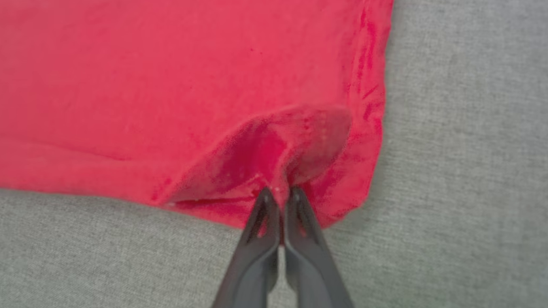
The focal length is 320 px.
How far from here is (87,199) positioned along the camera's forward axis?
164 mm

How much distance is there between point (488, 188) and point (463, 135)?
0.084ft

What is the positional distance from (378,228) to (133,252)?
11.5 cm

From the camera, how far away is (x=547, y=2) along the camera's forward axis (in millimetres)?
165

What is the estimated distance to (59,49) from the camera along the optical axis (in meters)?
0.204

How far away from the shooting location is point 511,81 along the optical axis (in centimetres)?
14.9

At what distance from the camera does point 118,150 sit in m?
0.167

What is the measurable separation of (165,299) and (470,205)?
0.459ft

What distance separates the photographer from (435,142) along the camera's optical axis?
0.468 feet

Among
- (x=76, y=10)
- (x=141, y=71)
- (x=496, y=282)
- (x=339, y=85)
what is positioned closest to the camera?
(x=496, y=282)

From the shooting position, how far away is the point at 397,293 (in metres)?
0.124

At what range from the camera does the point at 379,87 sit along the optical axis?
152 millimetres

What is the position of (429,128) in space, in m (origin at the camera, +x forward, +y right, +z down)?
(0.145, 0.071, -0.011)

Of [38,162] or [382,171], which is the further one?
[38,162]

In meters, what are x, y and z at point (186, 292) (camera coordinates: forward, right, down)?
(0.140, -0.040, 0.063)

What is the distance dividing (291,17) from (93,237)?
156 mm

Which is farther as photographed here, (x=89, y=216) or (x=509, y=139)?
(x=89, y=216)

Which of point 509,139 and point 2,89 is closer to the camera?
point 509,139

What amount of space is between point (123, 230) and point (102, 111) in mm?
68

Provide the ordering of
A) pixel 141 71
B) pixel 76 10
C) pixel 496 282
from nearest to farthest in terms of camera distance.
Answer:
1. pixel 496 282
2. pixel 141 71
3. pixel 76 10

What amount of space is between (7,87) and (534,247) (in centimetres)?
29.1

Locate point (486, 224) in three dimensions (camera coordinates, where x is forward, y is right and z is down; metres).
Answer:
(0.127, 0.088, 0.029)

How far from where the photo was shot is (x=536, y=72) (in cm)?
14.9
